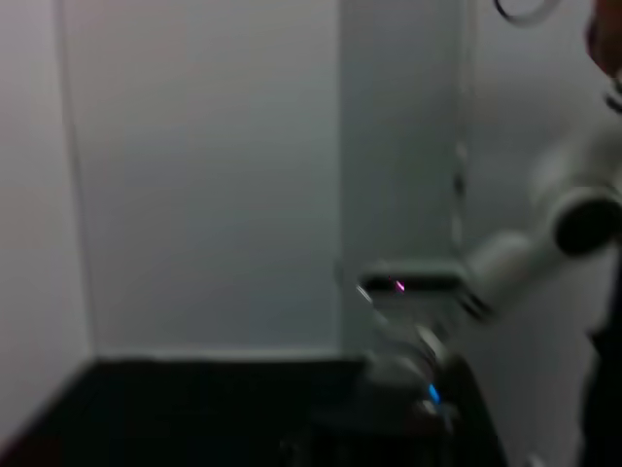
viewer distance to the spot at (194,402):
81 cm
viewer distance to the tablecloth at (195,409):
80 cm
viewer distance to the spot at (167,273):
89 cm
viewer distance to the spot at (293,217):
87 cm
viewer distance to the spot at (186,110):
83 cm
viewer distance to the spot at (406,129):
133 cm
